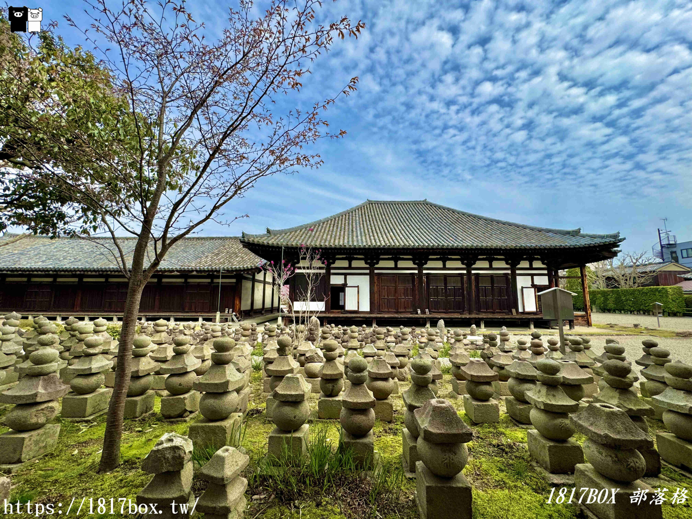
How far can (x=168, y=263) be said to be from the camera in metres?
17.8

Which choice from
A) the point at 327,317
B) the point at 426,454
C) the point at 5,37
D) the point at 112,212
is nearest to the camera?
the point at 426,454

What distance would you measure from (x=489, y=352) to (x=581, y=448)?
238 cm

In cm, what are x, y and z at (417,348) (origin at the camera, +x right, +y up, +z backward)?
(195, -242, -765)

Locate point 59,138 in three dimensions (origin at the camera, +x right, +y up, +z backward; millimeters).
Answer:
(-2831, 1193, -2773)

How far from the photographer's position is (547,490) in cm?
197

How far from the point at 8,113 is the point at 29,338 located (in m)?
4.38

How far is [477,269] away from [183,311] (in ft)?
55.4

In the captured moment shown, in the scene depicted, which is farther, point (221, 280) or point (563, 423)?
point (221, 280)

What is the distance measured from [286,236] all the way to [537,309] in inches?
501

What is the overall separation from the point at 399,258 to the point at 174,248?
17.0 meters

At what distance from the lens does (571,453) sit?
84.4 inches

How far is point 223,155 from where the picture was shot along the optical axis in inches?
117

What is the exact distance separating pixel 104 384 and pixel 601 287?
50404 millimetres

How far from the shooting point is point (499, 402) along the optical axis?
144 inches

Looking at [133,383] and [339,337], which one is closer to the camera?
[133,383]

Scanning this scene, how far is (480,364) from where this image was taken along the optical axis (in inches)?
117

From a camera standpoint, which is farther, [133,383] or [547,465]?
[133,383]

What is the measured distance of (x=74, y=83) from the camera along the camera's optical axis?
3.55m

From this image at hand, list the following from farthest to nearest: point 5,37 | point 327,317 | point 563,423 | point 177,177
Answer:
1. point 327,317
2. point 5,37
3. point 177,177
4. point 563,423

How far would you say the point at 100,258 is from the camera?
61.8 feet

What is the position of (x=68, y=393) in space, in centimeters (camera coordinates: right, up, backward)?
(-316, -152, -320)

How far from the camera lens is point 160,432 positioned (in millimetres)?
2730
